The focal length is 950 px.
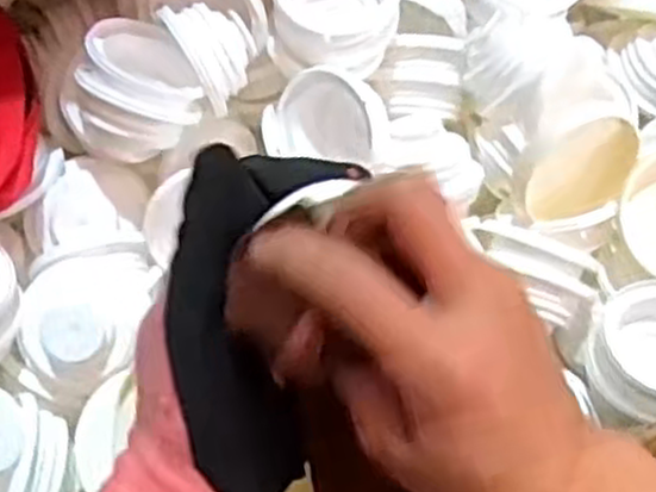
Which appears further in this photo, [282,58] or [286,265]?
[282,58]

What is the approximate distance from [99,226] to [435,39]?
229mm

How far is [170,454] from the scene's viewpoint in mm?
316

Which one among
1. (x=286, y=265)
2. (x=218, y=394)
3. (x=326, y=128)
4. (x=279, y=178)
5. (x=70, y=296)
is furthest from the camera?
(x=326, y=128)

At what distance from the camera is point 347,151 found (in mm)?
564

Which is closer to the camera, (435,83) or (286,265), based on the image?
(286,265)

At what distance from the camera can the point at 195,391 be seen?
316mm

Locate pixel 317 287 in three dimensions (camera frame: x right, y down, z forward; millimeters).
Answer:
(-3, 12, 284)

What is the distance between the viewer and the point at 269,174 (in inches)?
13.99

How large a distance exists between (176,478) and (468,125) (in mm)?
352

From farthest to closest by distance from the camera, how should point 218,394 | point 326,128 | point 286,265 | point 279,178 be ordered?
point 326,128 → point 279,178 → point 218,394 → point 286,265

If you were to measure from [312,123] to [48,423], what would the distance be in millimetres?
223

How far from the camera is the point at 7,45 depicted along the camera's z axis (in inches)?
22.71

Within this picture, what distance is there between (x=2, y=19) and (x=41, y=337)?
212 millimetres

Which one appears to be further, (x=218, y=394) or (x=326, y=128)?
(x=326, y=128)

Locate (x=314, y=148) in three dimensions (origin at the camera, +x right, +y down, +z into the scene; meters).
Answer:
(-0.008, -0.059, 0.567)

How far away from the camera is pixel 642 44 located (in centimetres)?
60.7

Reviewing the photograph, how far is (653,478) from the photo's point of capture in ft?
1.086

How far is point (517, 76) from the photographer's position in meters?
0.539

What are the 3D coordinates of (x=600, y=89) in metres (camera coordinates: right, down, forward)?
(0.169, -0.097, 0.584)

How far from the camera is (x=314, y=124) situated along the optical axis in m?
0.563

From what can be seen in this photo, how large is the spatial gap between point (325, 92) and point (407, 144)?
2.29 inches

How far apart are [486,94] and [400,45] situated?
0.060m
